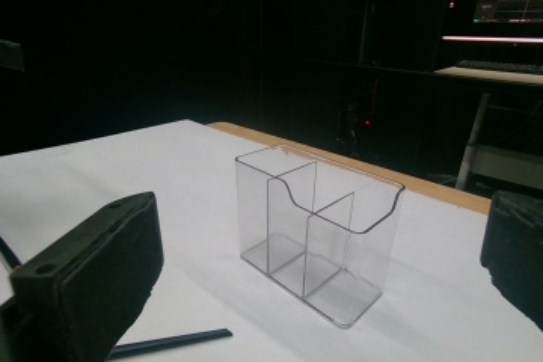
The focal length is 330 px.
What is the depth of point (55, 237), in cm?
33.6
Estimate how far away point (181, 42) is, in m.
1.306
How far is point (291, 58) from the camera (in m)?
1.448
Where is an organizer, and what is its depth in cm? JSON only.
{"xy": [319, 255], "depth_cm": 23.6}
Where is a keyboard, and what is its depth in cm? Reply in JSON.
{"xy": [474, 64], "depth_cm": 135.2}
